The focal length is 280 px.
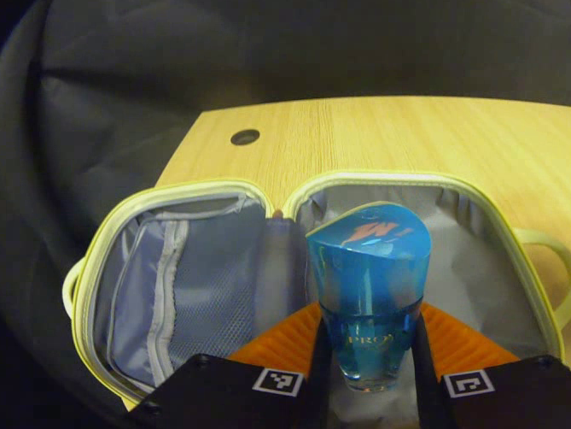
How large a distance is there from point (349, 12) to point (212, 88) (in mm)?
339

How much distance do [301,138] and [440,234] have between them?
1.068ft

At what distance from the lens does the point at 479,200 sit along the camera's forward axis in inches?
9.48

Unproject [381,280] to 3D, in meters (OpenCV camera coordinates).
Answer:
(0.032, 0.027, 0.090)

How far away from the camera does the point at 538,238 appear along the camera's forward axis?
0.242m

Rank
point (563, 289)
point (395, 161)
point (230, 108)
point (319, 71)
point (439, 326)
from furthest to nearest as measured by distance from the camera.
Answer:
point (230, 108), point (319, 71), point (395, 161), point (563, 289), point (439, 326)

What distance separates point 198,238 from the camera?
30.7cm

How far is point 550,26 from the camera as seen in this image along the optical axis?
9.13 inches

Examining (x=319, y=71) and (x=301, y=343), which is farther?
(x=319, y=71)

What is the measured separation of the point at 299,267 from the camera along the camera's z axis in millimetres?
235

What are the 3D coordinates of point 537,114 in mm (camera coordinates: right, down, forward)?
(625, -285, 430)

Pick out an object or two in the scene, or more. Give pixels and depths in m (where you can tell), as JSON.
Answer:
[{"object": "side handle", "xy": [558, 269], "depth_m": 0.206}, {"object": "mesh pocket", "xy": [178, 291]}, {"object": "suitcase", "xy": [511, 231], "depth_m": 0.185}, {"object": "blue bottle", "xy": [369, 282], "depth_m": 0.091}, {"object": "wooden table", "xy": [477, 145], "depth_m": 0.396}]

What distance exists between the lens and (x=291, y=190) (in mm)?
399

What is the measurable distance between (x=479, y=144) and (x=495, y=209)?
0.914 ft

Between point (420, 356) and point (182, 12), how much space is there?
62.4cm

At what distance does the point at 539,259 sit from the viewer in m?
0.226

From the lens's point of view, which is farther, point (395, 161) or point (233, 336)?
point (395, 161)

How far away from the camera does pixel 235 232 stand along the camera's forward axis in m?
0.296
